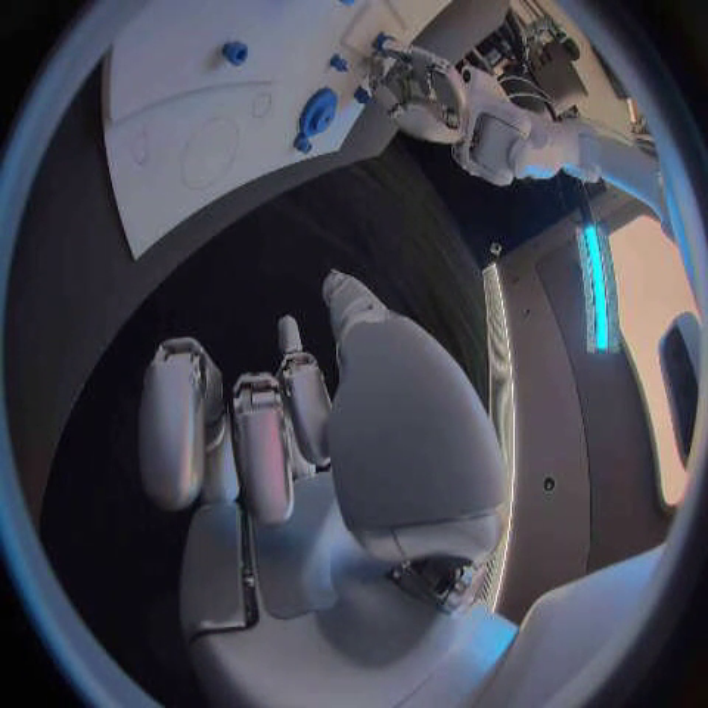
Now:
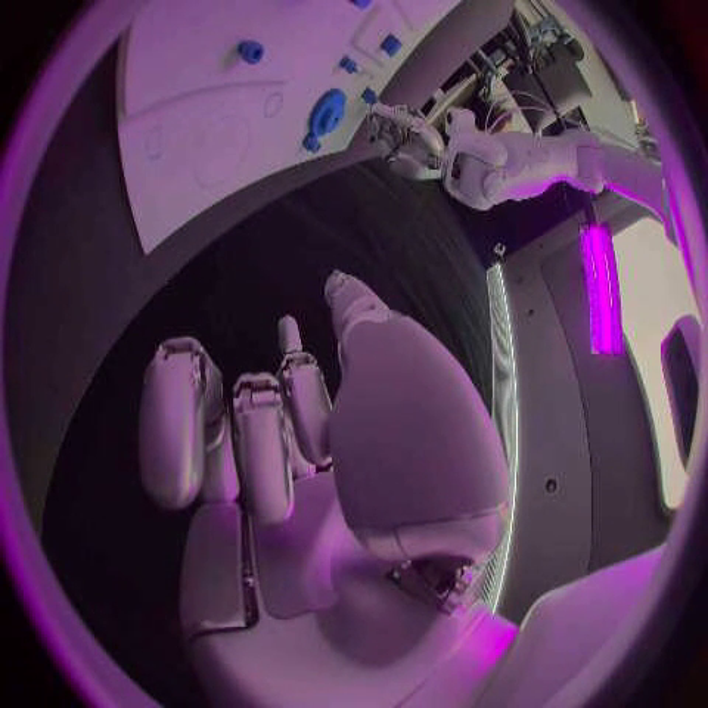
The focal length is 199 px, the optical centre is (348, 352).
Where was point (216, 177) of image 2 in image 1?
[205, 179]
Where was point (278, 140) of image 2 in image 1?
[268, 141]
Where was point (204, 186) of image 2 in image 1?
[194, 188]
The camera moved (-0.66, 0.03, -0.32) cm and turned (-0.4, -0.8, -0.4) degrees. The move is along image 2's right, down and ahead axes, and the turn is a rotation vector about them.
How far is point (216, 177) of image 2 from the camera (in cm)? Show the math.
In image 1: (205, 179)
Lens distortion: too large to triangulate
Depth ≈ 14.1 cm
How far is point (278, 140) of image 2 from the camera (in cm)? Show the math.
In image 1: (268, 141)
Lens distortion: too large to triangulate
Depth ≈ 17.7 cm
